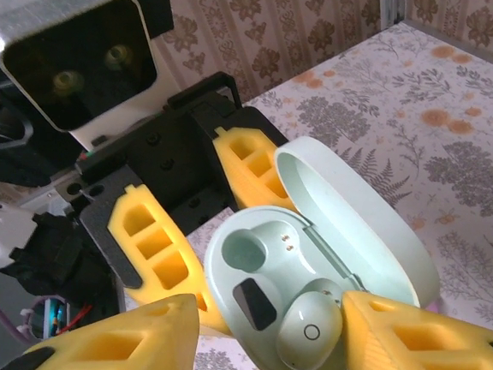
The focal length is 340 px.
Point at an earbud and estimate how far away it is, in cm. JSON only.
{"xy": [309, 334], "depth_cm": 8.6}
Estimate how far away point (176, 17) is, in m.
0.614
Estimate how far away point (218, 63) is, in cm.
70.3
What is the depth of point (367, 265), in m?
0.105
